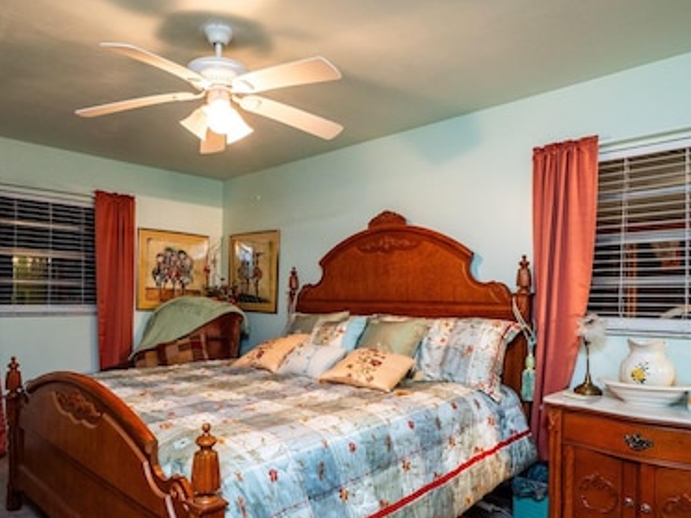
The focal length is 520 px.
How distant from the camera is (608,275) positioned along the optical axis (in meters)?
3.07

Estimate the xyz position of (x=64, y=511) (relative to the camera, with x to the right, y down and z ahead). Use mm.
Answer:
(-1308, 1174, 2203)

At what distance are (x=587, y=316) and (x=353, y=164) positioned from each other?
2167 millimetres

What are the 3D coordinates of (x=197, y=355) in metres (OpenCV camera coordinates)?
(-1.30, 0.86, 4.38)

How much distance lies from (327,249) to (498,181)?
153cm

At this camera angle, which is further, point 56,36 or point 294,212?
point 294,212

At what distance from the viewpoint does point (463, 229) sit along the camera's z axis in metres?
3.62

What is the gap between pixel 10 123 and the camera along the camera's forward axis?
3.65m

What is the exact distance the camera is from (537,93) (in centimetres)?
333

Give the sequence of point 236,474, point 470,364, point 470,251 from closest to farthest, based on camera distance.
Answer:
point 236,474, point 470,364, point 470,251

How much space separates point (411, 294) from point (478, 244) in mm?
565

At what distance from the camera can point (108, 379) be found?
9.56 feet

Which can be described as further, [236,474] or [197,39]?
[197,39]

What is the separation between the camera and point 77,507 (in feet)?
6.98

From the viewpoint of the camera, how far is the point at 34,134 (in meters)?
3.90

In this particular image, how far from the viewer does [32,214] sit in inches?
163

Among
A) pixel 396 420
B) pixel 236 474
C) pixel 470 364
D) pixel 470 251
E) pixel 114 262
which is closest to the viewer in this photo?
pixel 236 474

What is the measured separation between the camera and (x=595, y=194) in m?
2.99

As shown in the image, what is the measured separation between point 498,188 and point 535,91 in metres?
0.59

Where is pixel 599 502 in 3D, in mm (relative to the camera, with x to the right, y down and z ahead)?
(1209, 1177, 2475)

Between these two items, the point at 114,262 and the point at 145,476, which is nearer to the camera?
the point at 145,476

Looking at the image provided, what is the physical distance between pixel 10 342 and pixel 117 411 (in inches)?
111

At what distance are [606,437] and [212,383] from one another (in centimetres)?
205
